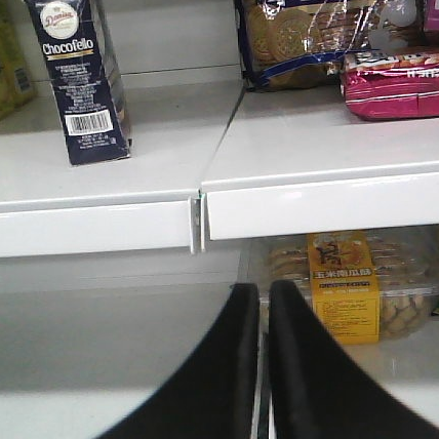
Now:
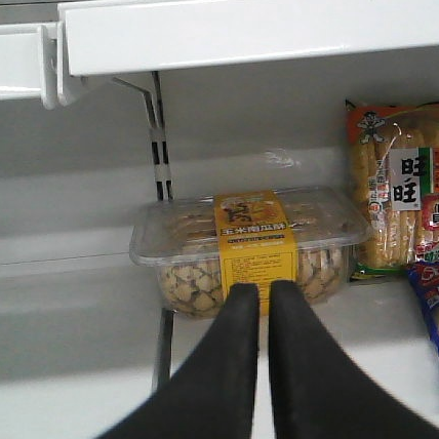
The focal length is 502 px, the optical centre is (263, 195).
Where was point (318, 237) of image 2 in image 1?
[401, 285]
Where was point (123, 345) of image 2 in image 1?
hidden
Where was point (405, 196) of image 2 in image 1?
out of view
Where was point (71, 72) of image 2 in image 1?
[211, 237]
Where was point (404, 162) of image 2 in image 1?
out of view
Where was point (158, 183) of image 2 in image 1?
hidden
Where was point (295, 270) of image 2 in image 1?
[379, 312]
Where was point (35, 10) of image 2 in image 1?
[160, 77]
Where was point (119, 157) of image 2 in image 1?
hidden
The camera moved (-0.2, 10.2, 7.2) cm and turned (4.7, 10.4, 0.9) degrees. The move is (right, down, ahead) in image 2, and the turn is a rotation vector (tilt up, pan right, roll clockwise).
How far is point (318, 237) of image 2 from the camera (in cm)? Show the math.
In image 1: (401, 285)
Lens distortion: small
Without the rotation = (401, 285) rotated by (-4.7, -10.4, -0.9) degrees = (310, 323)
Shift in y = 323 - 237 = 86 px
Pixels from centre = 323 - 195 = 128 px
Depth = (focal length · move down - pixels from centre · move ahead) / shift = (502 · 10.2 - 128 · 7.2) / 86 = (5120.4 - 921.6) / 86 = 4198.8 / 86 = 48.8 cm
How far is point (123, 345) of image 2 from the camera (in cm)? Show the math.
In image 1: hidden, so can't triangulate
Depth ≈ 49.4 cm
